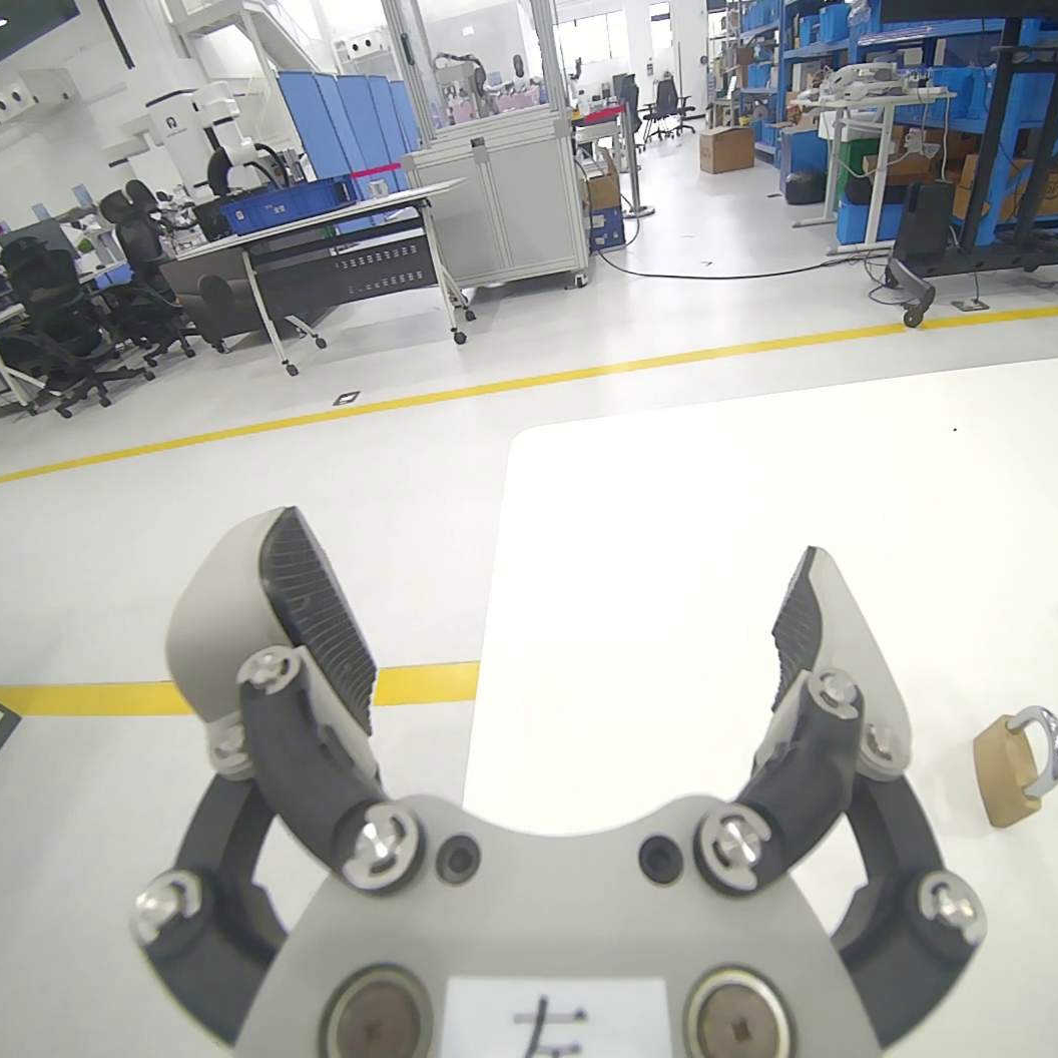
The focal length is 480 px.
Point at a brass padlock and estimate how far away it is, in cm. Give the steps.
Location: (1013, 787)
Endpoints: (1007, 715), (1038, 809)
Size in pixels = √((1038 − 1007)² + (809 − 715)²) = 99 px
True size ≈ 4.3 cm
Distance from the camera = focal length × true size / size in pixels = 480 × 4.3 / 99 = 20.8 cm
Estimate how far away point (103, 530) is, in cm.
192.6
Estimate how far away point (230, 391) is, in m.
2.797
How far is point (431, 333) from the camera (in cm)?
283.4
